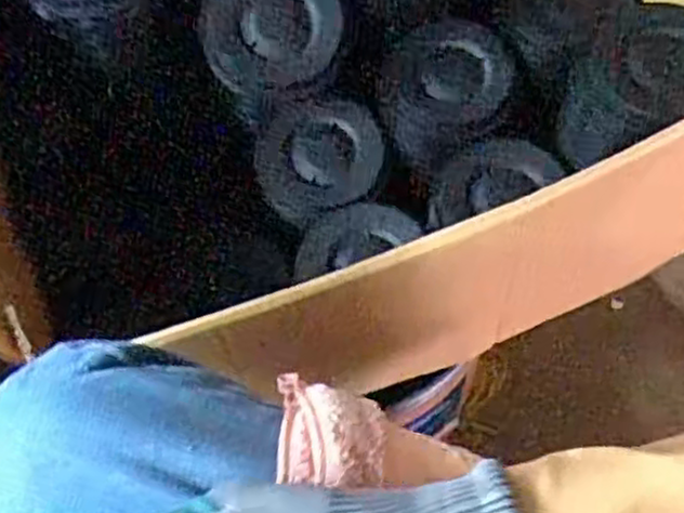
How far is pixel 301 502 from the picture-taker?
0.29 meters

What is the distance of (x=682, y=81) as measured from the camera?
64.3 centimetres

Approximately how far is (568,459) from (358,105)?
1.630 ft

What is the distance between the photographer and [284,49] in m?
0.73

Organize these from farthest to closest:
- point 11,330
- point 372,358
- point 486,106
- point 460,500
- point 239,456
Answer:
point 486,106
point 372,358
point 11,330
point 239,456
point 460,500

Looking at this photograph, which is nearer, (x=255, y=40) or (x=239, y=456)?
(x=239, y=456)

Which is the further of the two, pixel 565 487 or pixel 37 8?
pixel 37 8

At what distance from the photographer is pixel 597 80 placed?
66.8 cm

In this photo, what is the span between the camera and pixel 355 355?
631 millimetres

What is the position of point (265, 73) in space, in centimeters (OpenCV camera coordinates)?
(-6.5, -15.8, 72.7)

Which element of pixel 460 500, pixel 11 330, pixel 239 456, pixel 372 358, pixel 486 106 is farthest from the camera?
pixel 486 106

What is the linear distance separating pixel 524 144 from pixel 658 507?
0.47 m

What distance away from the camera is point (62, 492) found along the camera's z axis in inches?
13.67

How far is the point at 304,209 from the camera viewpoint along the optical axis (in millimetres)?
751

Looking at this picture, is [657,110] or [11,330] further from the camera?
[657,110]

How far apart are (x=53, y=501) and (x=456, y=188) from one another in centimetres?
47.0

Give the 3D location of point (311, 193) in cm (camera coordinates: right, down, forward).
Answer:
(-2.8, -5.7, 75.0)

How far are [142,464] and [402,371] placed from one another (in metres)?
0.38

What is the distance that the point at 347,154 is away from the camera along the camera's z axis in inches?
29.22

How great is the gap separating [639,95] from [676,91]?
0.094 ft

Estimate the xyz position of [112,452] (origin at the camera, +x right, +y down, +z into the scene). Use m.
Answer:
(-0.100, 0.085, 0.353)

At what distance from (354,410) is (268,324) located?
0.545 feet

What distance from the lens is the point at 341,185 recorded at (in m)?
0.74
